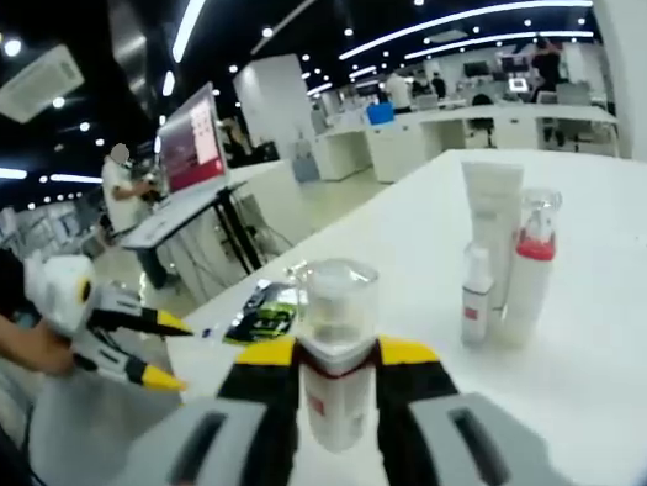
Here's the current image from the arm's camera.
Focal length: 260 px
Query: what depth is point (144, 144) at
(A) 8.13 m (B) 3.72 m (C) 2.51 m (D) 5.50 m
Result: B
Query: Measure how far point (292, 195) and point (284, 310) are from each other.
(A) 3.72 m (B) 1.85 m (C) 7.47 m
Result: B
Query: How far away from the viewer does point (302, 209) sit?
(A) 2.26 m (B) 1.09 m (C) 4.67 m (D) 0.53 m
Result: A
